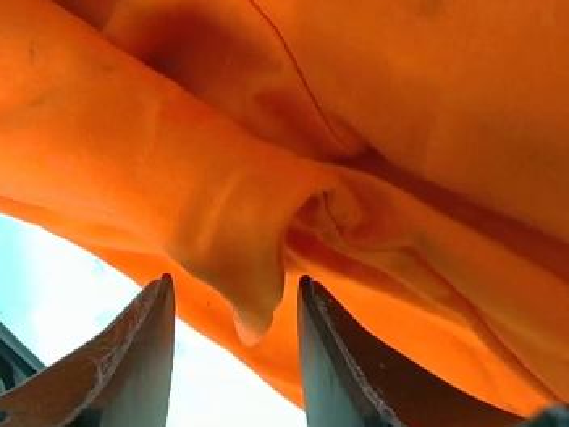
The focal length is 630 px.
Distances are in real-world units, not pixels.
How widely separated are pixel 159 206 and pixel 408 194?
5.5 centimetres

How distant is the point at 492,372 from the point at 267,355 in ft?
0.254

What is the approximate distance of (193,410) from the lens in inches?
11.20

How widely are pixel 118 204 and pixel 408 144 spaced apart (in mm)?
66

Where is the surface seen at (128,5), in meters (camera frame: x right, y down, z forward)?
(-0.042, -0.056, 0.166)

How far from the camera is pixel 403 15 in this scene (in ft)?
0.406

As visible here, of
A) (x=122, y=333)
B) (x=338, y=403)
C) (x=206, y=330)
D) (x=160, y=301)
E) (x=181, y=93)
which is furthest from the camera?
(x=206, y=330)

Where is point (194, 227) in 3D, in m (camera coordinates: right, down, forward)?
(-0.019, 0.003, 0.134)

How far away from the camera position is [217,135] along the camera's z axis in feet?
0.463

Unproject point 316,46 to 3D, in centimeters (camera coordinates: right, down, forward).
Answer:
(0.7, -3.6, 13.7)

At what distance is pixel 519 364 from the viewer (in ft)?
0.476

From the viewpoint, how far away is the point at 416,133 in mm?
132

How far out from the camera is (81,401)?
0.079 metres

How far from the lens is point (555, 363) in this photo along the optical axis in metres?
0.135

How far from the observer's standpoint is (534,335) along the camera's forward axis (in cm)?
13.3

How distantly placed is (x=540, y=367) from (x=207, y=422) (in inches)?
7.00

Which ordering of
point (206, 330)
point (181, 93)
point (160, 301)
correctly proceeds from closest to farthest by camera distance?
1. point (160, 301)
2. point (181, 93)
3. point (206, 330)

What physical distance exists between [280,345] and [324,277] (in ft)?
0.152

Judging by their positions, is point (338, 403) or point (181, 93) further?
point (181, 93)

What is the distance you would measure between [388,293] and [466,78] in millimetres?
59

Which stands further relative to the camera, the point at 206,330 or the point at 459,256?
the point at 206,330

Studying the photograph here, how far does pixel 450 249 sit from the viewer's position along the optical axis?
0.139m

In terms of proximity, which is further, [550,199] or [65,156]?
[65,156]
